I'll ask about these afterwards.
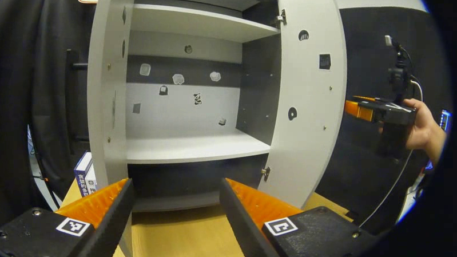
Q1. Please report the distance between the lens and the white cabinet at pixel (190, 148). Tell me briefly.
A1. About 22.6 in.

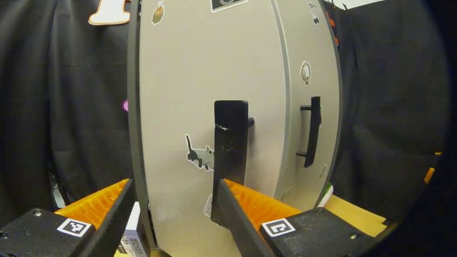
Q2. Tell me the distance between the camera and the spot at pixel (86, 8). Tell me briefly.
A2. Roughly 16.0 in from the viewpoint.

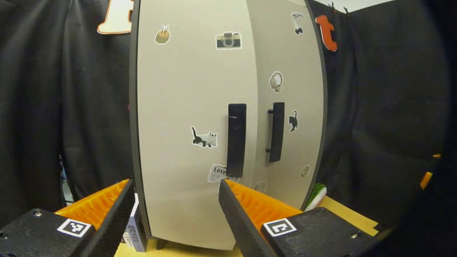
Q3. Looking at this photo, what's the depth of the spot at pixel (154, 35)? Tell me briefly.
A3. 11.8 in or so.

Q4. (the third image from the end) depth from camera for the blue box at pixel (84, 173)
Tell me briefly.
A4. Looks like 16.0 in.

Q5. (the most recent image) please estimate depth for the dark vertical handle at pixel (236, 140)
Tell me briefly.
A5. About 11.0 in from the camera.

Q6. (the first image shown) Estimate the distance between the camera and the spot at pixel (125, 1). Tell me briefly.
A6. About 7.2 in from the camera.

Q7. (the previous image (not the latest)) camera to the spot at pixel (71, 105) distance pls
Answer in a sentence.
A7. Its depth is about 19.5 in.

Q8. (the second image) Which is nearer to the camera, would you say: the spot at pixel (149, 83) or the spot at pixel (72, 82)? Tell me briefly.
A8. The spot at pixel (149, 83).

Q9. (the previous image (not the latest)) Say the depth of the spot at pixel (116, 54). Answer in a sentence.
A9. I'd estimate 20.7 in.

